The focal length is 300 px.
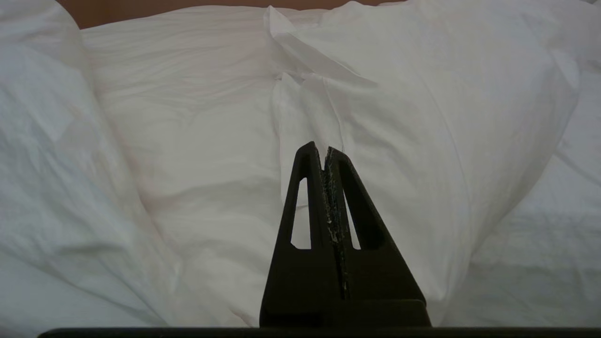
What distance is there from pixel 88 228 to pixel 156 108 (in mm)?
192

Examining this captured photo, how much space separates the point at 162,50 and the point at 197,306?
659mm

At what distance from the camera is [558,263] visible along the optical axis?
35.6cm

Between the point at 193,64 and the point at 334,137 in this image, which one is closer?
the point at 334,137

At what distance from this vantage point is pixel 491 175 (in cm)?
31.2

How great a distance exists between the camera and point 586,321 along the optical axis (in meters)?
0.380

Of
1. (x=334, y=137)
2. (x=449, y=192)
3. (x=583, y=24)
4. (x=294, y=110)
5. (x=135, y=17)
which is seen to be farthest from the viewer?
(x=135, y=17)

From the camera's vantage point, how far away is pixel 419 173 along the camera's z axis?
0.955ft

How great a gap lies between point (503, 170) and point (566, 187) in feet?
0.371

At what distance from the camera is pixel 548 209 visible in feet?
1.161

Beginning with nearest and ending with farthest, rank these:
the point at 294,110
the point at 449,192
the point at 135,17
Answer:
the point at 449,192, the point at 294,110, the point at 135,17

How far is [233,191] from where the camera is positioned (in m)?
0.340

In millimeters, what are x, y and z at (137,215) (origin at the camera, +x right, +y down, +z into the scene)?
(-166, 43, 306)

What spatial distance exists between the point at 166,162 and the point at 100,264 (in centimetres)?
12.8

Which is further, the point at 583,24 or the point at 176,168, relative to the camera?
the point at 583,24

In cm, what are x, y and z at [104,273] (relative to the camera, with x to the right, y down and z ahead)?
(-20.5, 10.5, 31.2)

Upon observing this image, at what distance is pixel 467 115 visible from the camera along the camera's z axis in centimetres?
32.0

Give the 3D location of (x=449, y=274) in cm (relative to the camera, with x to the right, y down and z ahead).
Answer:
(14.3, 9.9, 29.3)

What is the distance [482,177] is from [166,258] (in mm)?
331

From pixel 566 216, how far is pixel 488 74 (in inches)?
7.47

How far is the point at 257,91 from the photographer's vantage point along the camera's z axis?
0.451m

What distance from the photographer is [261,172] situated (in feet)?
1.130

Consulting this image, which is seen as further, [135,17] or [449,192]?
[135,17]
